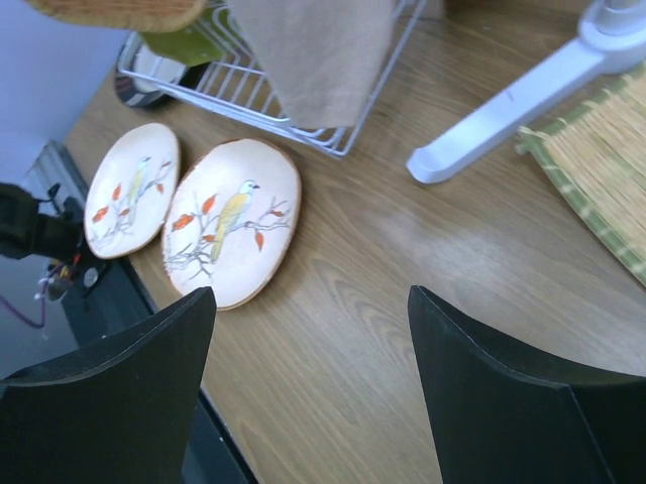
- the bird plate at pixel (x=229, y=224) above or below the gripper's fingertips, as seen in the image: above
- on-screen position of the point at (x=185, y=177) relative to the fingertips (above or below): above
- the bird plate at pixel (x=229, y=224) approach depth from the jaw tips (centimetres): 22.8
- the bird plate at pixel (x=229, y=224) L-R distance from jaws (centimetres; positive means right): -10.2
